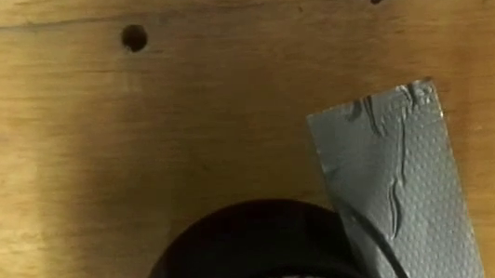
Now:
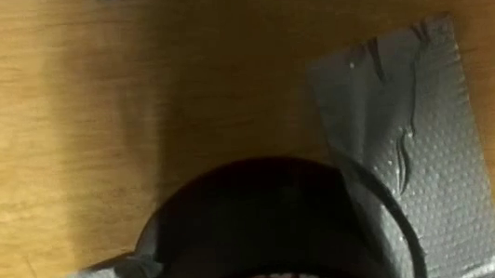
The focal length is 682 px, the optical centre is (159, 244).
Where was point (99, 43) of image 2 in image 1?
[124, 89]
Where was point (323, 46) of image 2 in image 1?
[323, 101]
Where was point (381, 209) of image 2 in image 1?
[377, 252]
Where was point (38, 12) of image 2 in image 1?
[72, 60]
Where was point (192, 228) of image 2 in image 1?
[203, 255]
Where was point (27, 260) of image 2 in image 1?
out of view
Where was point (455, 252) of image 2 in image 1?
out of view
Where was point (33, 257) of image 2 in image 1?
out of view
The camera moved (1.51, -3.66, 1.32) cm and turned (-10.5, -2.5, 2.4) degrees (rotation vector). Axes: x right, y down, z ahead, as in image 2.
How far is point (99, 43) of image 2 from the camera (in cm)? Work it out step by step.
In image 1: (124, 89)
Lens distortion: small
Without the rotation = (124, 89) rotated by (10.5, 2.5, -2.4) degrees = (143, -48)
Parallax in y = -48 - 43 = -91 px
Pixels from centre = -48 - 244 = -292 px
Depth = (focal length * move down - pixels from centre * move ahead) / parallax = (682 * (-3.66) - (-292) * 1.32) / (-91) = (-2496.12 - (-385.44)) / (-91) = -2110.68 / (-91) = 23.2 cm
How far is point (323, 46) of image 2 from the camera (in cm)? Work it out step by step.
In image 1: (323, 101)
Lens distortion: small
Without the rotation = (323, 101) rotated by (10.5, 2.5, -2.4) degrees = (356, -47)
Parallax in y = -47 - 46 = -93 px
Pixels from centre = -47 - 244 = -291 px
Depth = (focal length * move down - pixels from centre * move ahead) / parallax = (682 * (-3.66) - (-291) * 1.32) / (-93) = (-2496.12 - (-384.12)) / (-93) = -2112 / (-93) = 22.7 cm
